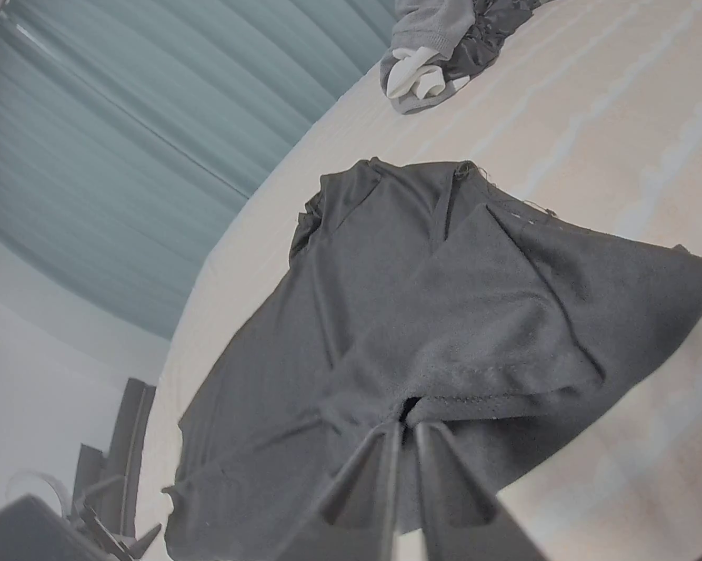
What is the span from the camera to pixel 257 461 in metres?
0.224

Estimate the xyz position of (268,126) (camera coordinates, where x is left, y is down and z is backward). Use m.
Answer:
(0.480, -0.841, -1.393)

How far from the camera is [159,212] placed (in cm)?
160.3

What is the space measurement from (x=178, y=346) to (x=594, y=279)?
45.72 inches

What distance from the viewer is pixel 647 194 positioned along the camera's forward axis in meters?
0.089

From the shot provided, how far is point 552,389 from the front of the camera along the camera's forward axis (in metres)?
0.083

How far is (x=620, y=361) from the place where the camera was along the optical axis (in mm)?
72

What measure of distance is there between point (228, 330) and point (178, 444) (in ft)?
0.877

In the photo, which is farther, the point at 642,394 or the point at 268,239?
the point at 268,239

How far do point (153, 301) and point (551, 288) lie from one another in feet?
8.564

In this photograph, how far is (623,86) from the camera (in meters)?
0.117

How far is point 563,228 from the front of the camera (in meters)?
0.123

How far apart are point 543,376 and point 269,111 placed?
5.462 feet

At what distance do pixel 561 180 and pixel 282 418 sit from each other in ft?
0.937

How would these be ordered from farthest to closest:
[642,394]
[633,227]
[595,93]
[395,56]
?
[395,56], [595,93], [633,227], [642,394]

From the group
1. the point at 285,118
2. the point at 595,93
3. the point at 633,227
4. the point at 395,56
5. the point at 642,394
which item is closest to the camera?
the point at 642,394

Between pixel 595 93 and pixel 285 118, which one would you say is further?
pixel 285 118

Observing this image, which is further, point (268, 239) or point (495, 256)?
point (268, 239)

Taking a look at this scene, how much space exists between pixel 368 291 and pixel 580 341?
161mm

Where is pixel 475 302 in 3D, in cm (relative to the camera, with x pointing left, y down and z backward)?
(-6.6, 1.2, -13.4)

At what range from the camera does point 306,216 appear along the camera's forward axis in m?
0.386

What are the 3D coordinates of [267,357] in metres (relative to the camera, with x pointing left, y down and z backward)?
(0.095, 0.086, -0.301)

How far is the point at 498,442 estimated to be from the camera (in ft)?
0.307
